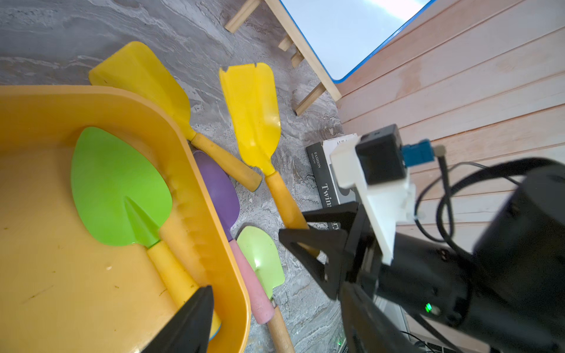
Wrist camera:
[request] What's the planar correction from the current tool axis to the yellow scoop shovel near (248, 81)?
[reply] 26 millimeters left and 82 millimeters up.
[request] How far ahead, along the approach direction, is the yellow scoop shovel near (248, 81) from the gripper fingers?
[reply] 132 millimeters from the fingertips.
